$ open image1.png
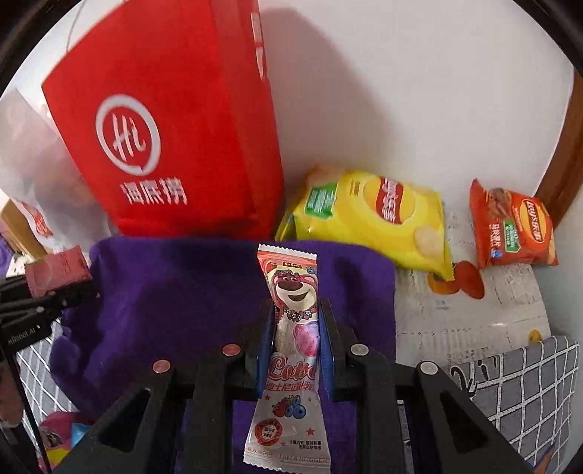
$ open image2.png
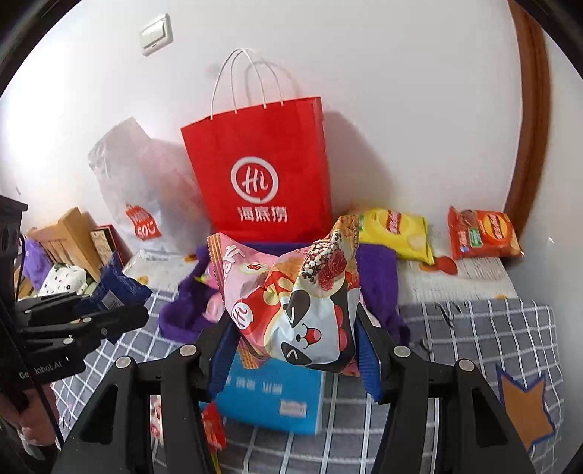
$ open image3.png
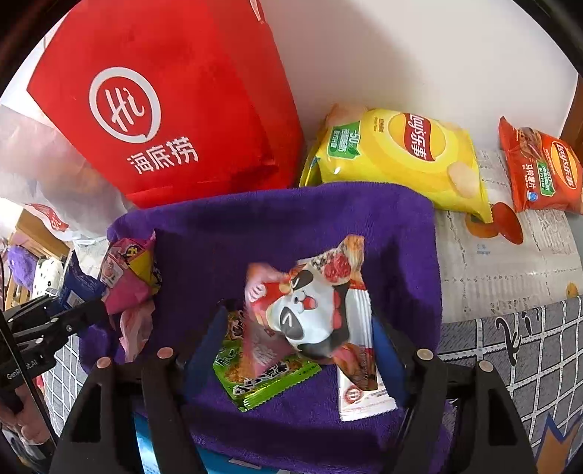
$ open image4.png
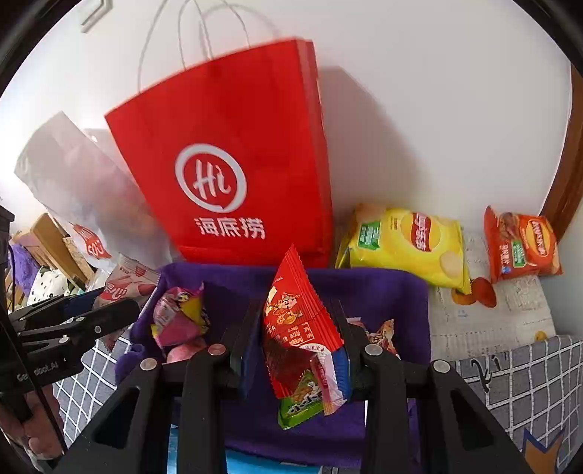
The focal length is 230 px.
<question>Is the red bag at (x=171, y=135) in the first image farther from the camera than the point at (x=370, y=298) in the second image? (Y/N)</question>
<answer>N</answer>
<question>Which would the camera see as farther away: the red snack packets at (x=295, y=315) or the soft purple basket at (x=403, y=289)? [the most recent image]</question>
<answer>the soft purple basket</answer>
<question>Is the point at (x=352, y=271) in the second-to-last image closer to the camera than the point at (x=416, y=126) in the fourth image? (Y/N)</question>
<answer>Y</answer>
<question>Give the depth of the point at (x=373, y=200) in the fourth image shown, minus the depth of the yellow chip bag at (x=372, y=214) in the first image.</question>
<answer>4.4 inches</answer>
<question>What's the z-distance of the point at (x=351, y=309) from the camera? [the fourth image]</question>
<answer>9.8 inches</answer>
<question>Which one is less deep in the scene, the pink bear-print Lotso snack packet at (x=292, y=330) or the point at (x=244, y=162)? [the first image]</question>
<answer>the pink bear-print Lotso snack packet at (x=292, y=330)</answer>
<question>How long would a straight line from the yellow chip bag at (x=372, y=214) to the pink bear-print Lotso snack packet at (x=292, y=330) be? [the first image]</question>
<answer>6.1 inches</answer>
